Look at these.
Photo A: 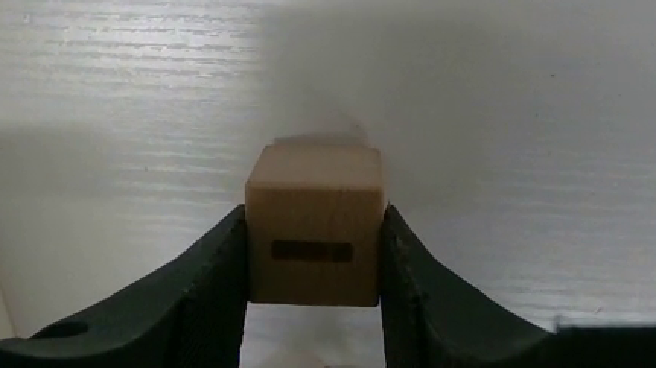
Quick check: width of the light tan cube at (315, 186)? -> The estimated width of the light tan cube at (315, 186) is 29 mm.
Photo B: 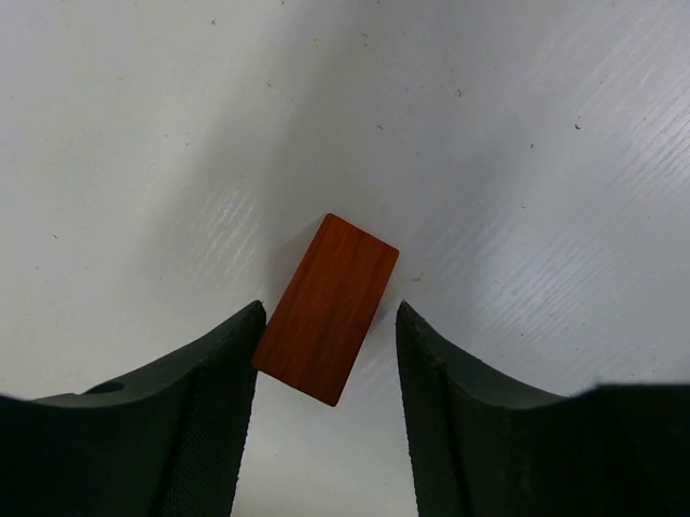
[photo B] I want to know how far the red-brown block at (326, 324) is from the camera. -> From the look of it, the red-brown block at (326, 324) is 137 mm from the camera.
